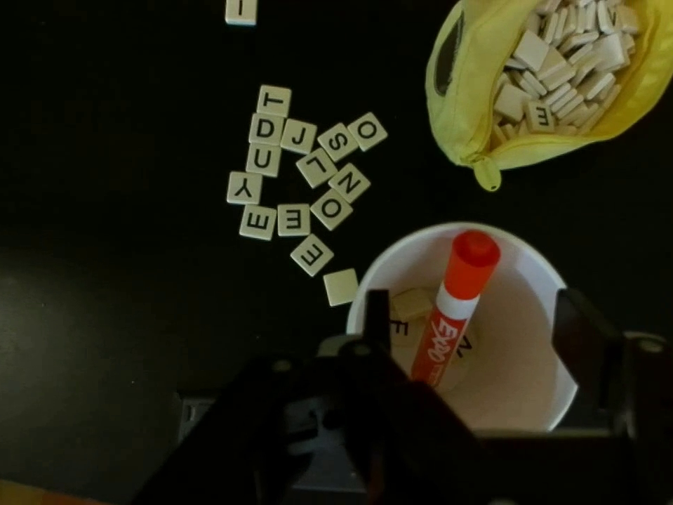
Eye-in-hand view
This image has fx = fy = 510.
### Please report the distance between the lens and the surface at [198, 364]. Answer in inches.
11.5 inches.

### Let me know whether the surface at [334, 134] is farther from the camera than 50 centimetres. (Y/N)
N.

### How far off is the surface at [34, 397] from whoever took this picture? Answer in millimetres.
292 millimetres.

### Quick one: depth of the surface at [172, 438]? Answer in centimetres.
28.7 centimetres.

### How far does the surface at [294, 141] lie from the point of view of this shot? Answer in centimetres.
31.3 centimetres.

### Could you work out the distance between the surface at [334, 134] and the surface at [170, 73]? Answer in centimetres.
10.6 centimetres.

